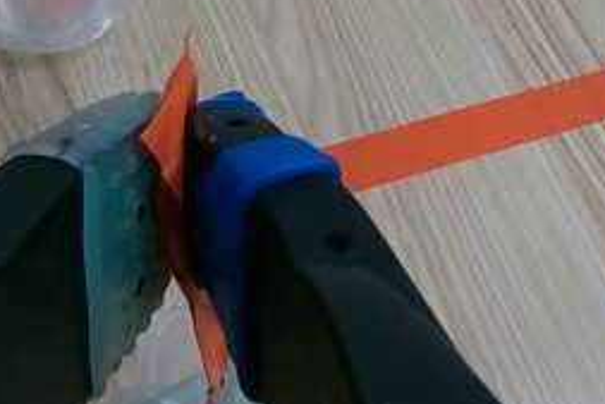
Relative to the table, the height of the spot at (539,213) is 0.0 centimeters.
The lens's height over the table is 29.1 centimeters.
